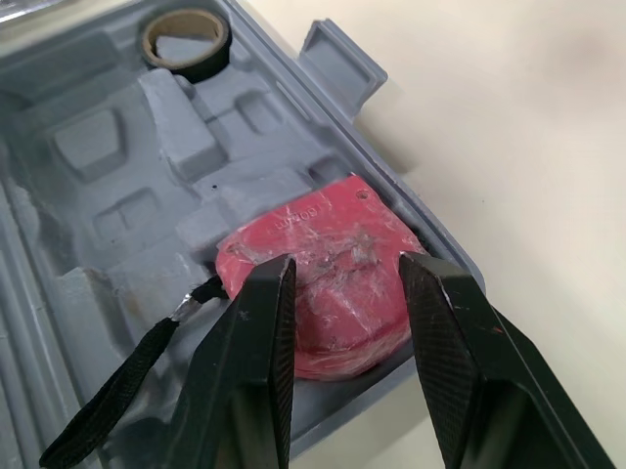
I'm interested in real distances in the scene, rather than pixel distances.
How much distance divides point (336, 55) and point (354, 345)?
10.7 centimetres

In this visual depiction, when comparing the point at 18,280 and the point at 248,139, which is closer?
the point at 18,280

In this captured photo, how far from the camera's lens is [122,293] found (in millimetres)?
125

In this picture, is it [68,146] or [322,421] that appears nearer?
[322,421]

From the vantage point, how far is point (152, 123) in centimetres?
15.9

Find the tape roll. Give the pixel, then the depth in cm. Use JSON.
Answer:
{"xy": [184, 40], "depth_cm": 17.9}

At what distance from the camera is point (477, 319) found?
6.6cm

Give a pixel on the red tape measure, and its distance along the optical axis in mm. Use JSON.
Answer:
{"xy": [342, 287], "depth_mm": 105}

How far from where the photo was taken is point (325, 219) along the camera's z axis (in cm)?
12.1

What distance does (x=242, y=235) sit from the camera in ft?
0.396

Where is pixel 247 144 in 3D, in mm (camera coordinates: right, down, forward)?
(-26, -36, 151)

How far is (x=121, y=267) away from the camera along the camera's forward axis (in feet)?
0.427

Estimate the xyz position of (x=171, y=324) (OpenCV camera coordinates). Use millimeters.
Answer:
(-43, 27, 115)

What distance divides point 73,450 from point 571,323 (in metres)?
0.150

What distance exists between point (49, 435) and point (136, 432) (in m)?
0.022

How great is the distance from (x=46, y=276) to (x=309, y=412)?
97 mm

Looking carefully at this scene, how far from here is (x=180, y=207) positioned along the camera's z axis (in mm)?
142

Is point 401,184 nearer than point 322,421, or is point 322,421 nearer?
point 322,421

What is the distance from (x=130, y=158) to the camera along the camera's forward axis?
15.3cm
